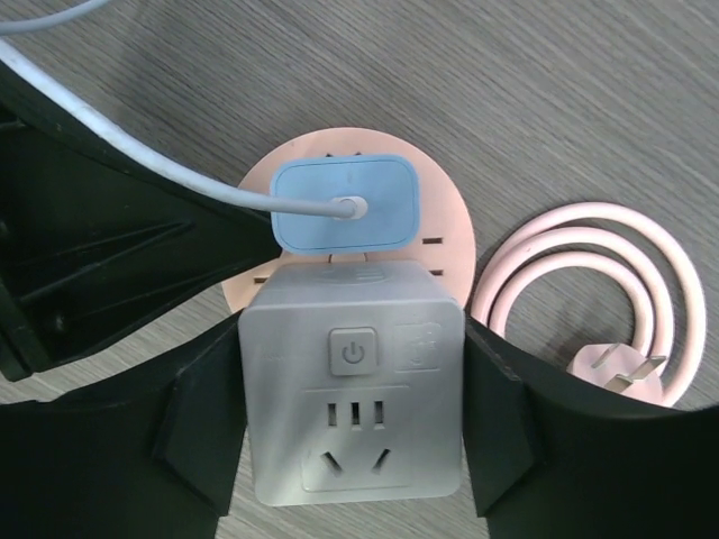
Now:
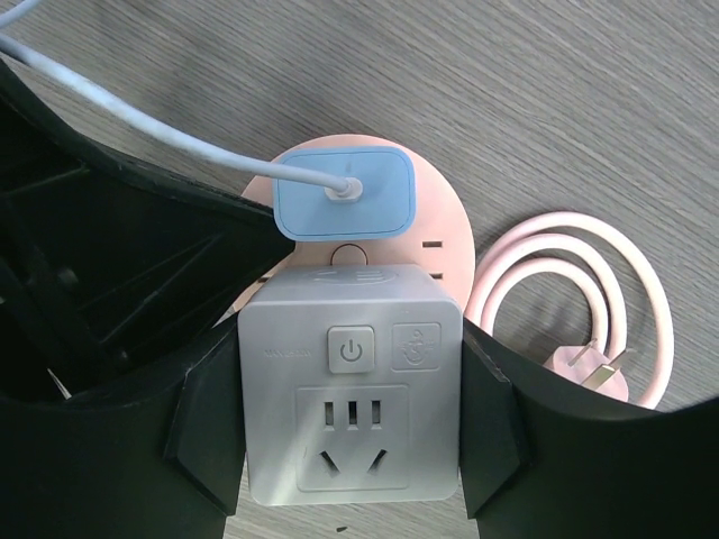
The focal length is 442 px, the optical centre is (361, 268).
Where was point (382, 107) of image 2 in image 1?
[491, 115]
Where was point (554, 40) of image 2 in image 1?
[680, 60]
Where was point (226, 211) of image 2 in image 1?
moved
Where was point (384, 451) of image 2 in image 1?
moved
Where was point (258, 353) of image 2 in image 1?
moved
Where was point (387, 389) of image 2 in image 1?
moved
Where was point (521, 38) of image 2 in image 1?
[645, 55]
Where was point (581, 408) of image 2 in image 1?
on the gripper
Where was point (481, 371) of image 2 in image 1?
on the gripper
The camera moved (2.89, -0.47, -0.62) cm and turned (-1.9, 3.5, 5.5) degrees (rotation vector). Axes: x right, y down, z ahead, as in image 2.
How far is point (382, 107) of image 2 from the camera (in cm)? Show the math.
Same point in image 1: (491, 115)
Lens distortion: small
With the camera's turn undone = (491, 115) rotated by (1.9, -3.5, -5.5) degrees = (448, 90)
Disparity in x = 448 - 382 = 66 px
Pixels from centre = 448 - 361 = 87 px
Depth = (focal length * move right - pixels from centre * move ahead) / disparity = (442 * 2.89 - 87 * (-0.62)) / 66 = (1277.38 - (-53.94)) / 66 = 1331.32 / 66 = 20.2 cm
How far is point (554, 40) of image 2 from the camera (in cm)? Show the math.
Same point in image 1: (680, 60)
Lens distortion: small
With the camera's turn undone = (680, 60) rotated by (1.9, -3.5, -5.5) degrees = (624, 23)
Disparity in x = 624 - 554 = 70 px
Pixels from centre = 624 - 361 = 263 px
Depth = (focal length * move right - pixels from centre * move ahead) / disparity = (442 * 2.89 - 263 * (-0.62)) / 70 = (1277.38 - (-163.06)) / 70 = 1440.44 / 70 = 20.6 cm
